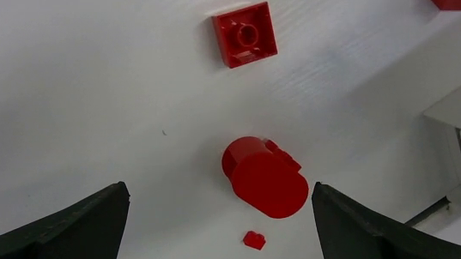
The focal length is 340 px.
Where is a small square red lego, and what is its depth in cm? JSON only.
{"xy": [245, 33], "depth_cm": 20.4}
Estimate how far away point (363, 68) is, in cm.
25.2
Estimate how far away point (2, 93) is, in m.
0.198
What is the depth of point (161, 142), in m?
0.234
